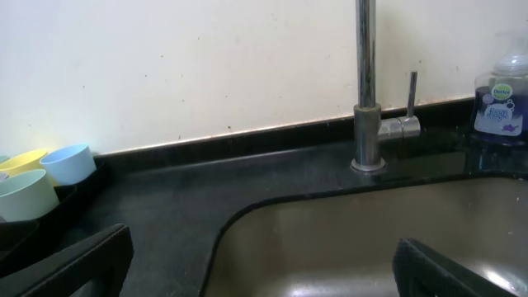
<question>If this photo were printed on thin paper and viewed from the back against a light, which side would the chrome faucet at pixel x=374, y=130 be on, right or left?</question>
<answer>left</answer>
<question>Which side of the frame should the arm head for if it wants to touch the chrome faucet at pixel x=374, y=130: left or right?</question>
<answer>right</answer>
